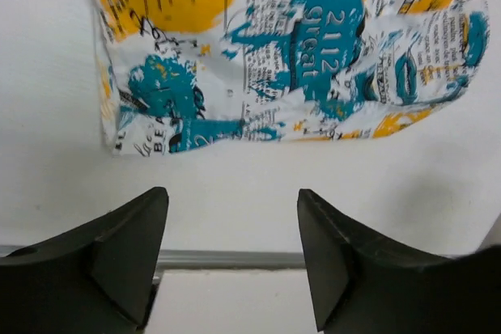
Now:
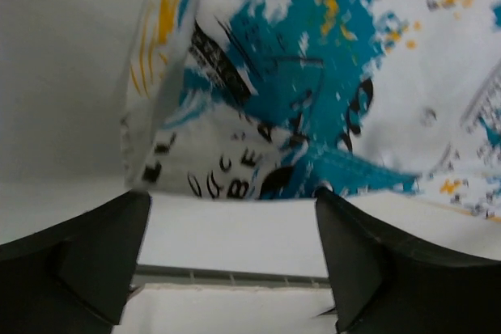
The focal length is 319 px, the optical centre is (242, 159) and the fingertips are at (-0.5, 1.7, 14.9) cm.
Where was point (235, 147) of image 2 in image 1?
[150, 130]
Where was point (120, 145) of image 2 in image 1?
[106, 142]
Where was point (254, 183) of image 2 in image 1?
[164, 143]
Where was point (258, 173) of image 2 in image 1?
[165, 139]
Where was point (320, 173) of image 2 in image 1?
[194, 131]
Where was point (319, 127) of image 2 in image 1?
[184, 112]
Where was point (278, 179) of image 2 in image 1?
[175, 139]
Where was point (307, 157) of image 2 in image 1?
[185, 126]
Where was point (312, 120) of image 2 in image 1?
[179, 110]
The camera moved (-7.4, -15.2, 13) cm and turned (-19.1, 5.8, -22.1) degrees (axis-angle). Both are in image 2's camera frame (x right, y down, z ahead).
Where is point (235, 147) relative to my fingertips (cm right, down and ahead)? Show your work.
Same point in image 1: (150, 130)
Lens distortion: small
With the camera's turn undone = (150, 130) rotated by (19.1, -5.8, 22.1) degrees = (145, -32)
Shift in y = -32 - 147 = -179 px
Pixels from centre = -32 - 159 = -191 px
Depth = (focal length * move down - pixels from centre * move ahead) / shift = (319 * (-15.2) - (-191) * 13) / (-179) = (-4848.8 - (-2483)) / (-179) = -2365.8 / (-179) = 13.2 cm
Right of the camera = (x - centre x) * depth / focal length = (235 - 242) * 13.2 / 319 = -0.3 cm
Down from the camera = (y - centre y) * depth / focal length = (147 - 159) * 13.2 / 319 = -0.5 cm
From the fingertips = (right, down, depth) - fingertips = (-0.3, -0.5, 13.2) - (-0.5, 1.7, 14.9) = (0.2, -2.2, -1.7) cm
If I closed now, would that point be between the fingertips? no
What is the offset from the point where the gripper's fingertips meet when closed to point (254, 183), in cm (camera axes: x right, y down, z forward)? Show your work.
Same point in image 1: (164, 143)
Lens distortion: small
With the camera's turn undone = (164, 143) rotated by (19.1, -5.8, 22.1) degrees = (156, -9)
Shift in y = -9 - 183 = -192 px
Pixels from centre = -9 - 159 = -168 px
Depth = (focal length * move down - pixels from centre * move ahead) / shift = (319 * (-15.2) - (-168) * 13) / (-192) = (-4848.8 - (-2184)) / (-192) = -2664.8 / (-192) = 13.9 cm
Right of the camera = (x - centre x) * depth / focal length = (254 - 242) * 13.9 / 319 = 0.5 cm
Down from the camera = (y - centre y) * depth / focal length = (183 - 159) * 13.9 / 319 = 1.0 cm
From the fingertips = (right, down, depth) - fingertips = (0.5, 1.0, 13.9) - (-0.5, 1.7, 14.9) = (1.0, -0.7, -1.0) cm
If I closed now, would that point be between the fingertips? maybe
